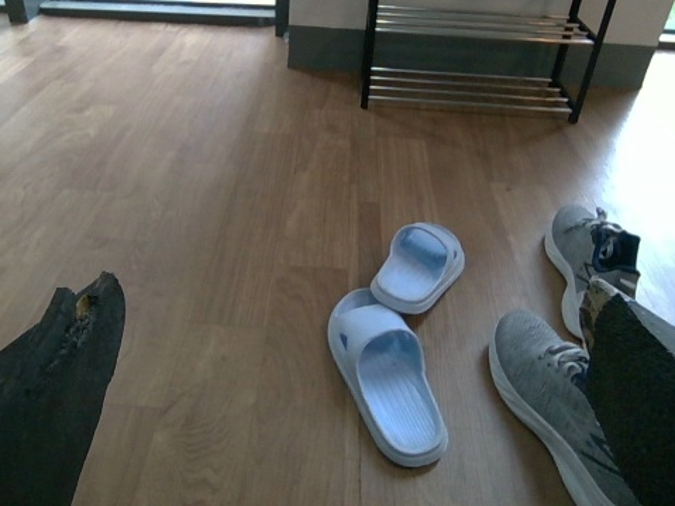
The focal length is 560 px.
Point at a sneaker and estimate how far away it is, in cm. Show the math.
Position in the image: (586, 245)
Endpoints: (563, 274), (635, 256)
Size in the image = √((635 − 563)² + (274 − 256)²) = 74 px
Physical size ≈ 9.5 cm
Distance = focal length × physical size / size in the image = 560 × 9.5 / 74 = 71.9 cm
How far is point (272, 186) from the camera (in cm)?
101.4
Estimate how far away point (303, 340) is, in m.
0.730
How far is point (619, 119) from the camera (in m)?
1.235
